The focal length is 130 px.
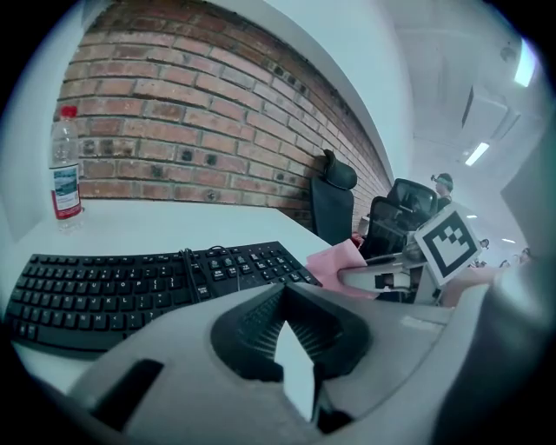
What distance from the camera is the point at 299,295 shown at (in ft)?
0.285

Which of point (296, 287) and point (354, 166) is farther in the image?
point (354, 166)

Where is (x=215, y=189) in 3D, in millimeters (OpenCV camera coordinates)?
(-236, -108, 426)

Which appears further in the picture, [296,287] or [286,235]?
[286,235]

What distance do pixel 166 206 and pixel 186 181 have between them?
102 millimetres

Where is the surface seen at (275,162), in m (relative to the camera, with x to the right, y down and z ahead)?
(-0.027, -0.243, 0.527)

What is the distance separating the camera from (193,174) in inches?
14.19

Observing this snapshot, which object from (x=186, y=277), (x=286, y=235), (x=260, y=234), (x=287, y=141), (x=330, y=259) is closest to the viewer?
(x=186, y=277)

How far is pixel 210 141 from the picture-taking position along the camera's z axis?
34.9 cm

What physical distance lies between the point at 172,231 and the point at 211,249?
0.129m

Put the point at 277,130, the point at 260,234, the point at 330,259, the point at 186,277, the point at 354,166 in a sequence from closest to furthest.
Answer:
the point at 186,277, the point at 330,259, the point at 260,234, the point at 277,130, the point at 354,166

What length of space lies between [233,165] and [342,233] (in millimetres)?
641

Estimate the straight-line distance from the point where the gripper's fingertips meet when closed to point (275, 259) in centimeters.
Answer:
10.6

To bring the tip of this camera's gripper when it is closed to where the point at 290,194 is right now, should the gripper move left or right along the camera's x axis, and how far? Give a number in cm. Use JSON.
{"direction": "right", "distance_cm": 3.5}

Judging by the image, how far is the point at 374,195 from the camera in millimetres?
1586

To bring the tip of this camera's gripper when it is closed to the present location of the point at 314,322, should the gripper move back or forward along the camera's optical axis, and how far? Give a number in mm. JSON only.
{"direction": "back", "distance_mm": 42}

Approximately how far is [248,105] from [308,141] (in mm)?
326

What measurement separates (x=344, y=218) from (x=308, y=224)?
0.234 m

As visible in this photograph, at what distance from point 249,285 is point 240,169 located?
0.417m

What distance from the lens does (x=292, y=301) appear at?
0.306 feet

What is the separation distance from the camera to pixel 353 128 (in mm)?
735

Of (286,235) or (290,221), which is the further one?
(290,221)

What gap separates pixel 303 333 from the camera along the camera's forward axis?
78mm

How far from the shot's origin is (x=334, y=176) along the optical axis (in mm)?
599

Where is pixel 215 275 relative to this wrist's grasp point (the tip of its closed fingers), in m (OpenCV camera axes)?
(-0.089, 0.014, 0.034)

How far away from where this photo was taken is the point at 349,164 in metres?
0.879

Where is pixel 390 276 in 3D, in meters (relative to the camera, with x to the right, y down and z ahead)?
(0.137, 0.072, 0.131)
